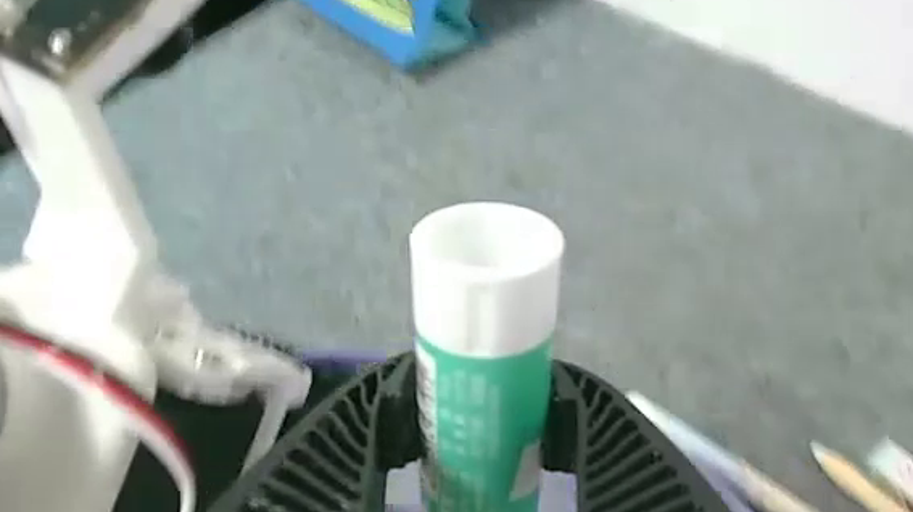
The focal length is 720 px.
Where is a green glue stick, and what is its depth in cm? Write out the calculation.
Location: (479, 485)
Edges: (419, 424), (545, 424)
Span in pixels = 545 - 419 = 126 px
Actual span ~ 2.1 cm
Distance = focal length * actual span / span in pixels = 720 * 2.1 / 126 = 12.0 cm
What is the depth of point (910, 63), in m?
0.443
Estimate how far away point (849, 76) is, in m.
0.477
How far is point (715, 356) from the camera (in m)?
0.396
